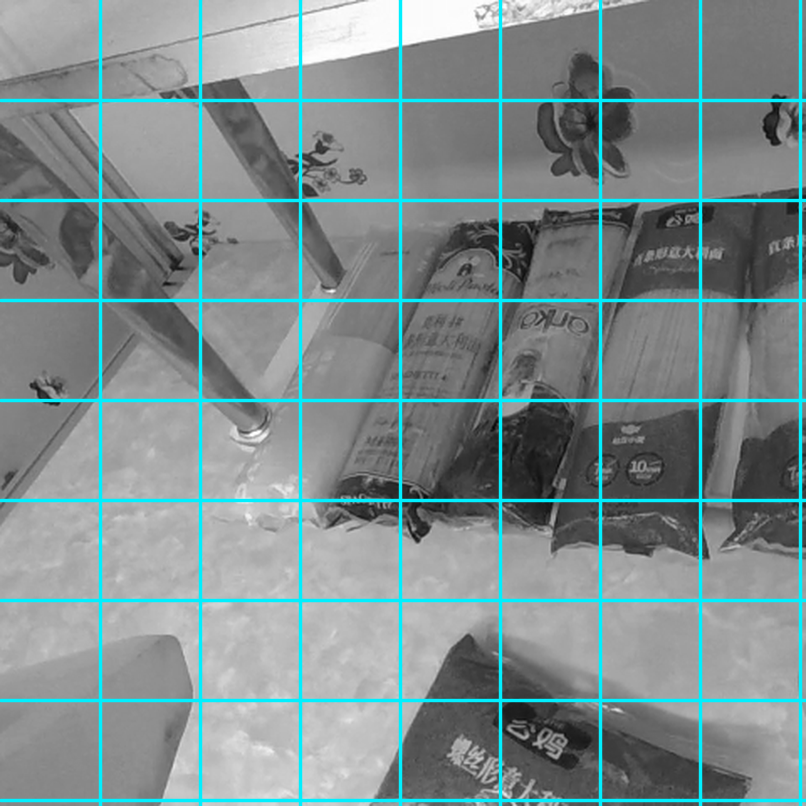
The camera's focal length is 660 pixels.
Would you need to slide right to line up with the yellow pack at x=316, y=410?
no

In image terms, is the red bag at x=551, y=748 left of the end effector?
no

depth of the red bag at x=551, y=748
12.9 inches

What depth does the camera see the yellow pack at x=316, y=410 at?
17.9 inches

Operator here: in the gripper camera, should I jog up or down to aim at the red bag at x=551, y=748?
down

